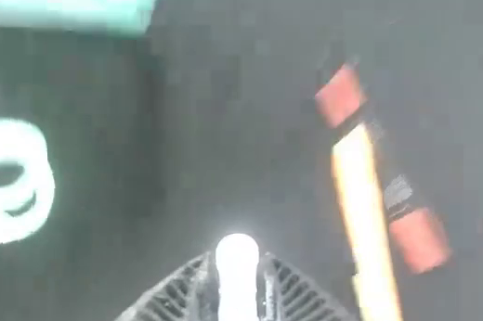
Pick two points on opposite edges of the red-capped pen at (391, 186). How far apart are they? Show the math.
Real size: about 15.7 cm
Opposite edges: (330, 78), (437, 266)
Size in pixels = sqrt((437 - 330)^2 + (266 - 78)^2) = 216 px
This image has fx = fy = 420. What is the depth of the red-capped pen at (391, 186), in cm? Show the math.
Depth = focal length * real size / size in pixels = 420 * 15.7 / 216 = 30.5 cm
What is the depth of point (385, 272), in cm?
29.3
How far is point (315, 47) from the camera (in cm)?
30.5
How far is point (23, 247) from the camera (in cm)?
23.0
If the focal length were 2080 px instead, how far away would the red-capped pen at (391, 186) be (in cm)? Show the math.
Depth = focal length * real size / size in pixels = 2080 * 15.7 / 216 = 151.2 cm
